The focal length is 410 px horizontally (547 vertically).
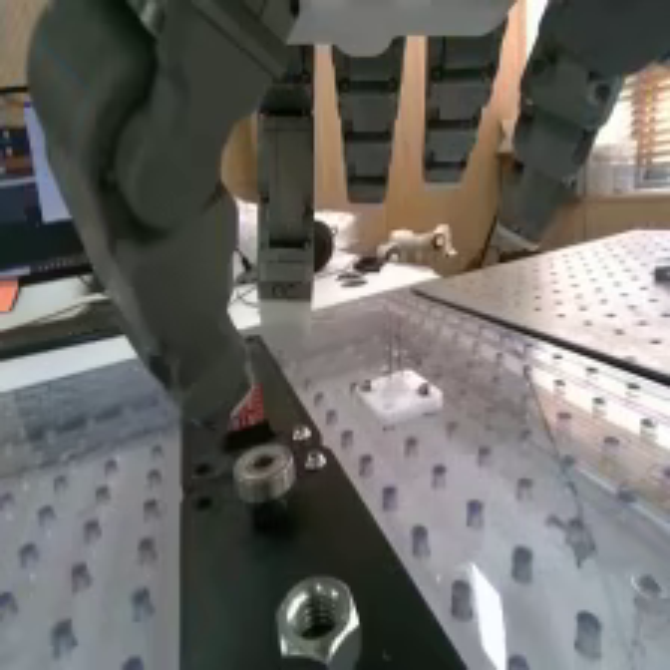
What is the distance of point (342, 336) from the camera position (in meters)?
0.357

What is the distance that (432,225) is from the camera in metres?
2.913

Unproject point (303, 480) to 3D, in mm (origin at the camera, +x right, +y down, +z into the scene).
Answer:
(-15, 47, 173)

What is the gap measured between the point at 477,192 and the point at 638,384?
10.032ft

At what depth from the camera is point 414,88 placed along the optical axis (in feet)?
8.961

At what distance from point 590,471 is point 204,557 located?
0.152m

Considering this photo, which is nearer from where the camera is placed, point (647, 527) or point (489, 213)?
point (647, 527)

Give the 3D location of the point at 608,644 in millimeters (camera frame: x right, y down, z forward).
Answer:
(71, 62, 107)

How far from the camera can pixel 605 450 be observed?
0.175m

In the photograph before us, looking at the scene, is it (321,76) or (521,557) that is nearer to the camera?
(521,557)

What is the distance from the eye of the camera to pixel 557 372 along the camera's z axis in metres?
0.241

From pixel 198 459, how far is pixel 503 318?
10.13 inches

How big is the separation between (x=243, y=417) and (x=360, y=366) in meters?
0.102

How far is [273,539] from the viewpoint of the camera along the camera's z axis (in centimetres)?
14.5

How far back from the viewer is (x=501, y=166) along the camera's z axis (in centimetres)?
302.9

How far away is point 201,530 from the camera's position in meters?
0.154

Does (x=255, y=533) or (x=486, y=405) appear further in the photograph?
(x=486, y=405)
